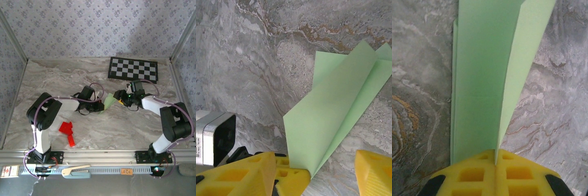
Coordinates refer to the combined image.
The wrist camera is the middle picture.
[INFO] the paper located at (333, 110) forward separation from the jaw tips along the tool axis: 0.047 m.
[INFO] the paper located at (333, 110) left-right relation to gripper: Right.
